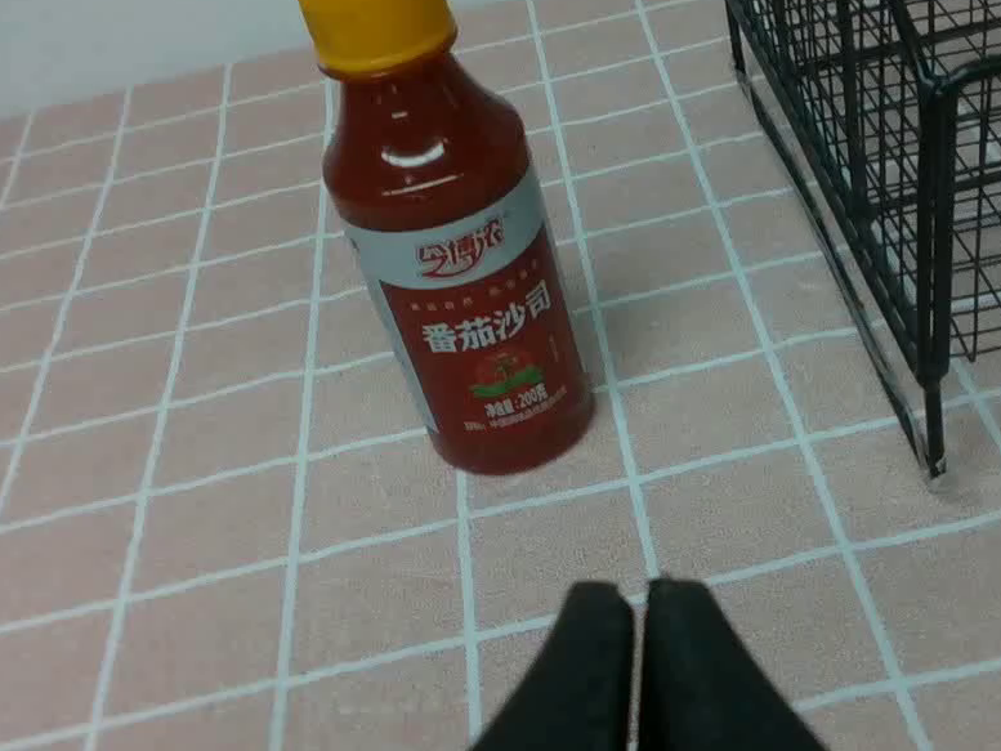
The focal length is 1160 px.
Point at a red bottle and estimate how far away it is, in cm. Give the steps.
Pixel: (428, 166)
Opposite edges: (337, 208), (528, 154)
Span in the image = √((528 − 337)² + (208 − 154)²) = 198 px
Real span ≈ 4.7 cm
Depth = focal length × real span / span in the image = 1160 × 4.7 / 198 = 27.5 cm
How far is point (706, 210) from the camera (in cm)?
41.0
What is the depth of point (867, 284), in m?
0.334
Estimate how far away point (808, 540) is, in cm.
29.6
